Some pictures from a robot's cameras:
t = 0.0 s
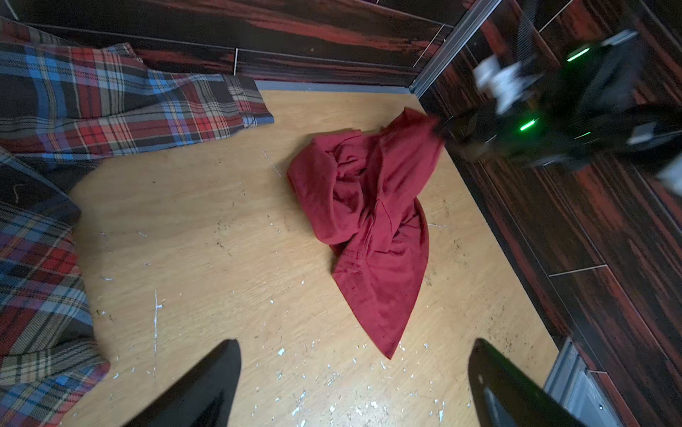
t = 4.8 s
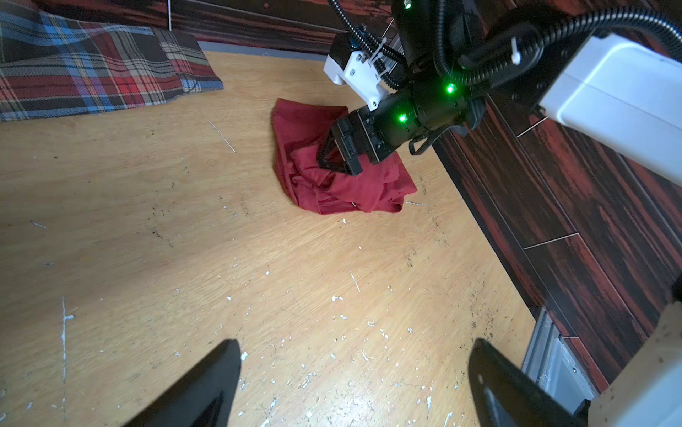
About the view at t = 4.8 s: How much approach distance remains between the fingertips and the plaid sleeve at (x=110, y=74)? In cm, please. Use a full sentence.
Moving straight along its axis, the tool tip reaches the level of the plaid sleeve at (x=110, y=74) after 24.7 centimetres.
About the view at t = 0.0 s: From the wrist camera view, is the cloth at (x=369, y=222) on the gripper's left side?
No
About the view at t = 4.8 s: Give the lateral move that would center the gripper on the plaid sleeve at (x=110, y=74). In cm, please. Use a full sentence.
The off-center distance of the plaid sleeve at (x=110, y=74) from the gripper centerline is 26.2 centimetres to the left.
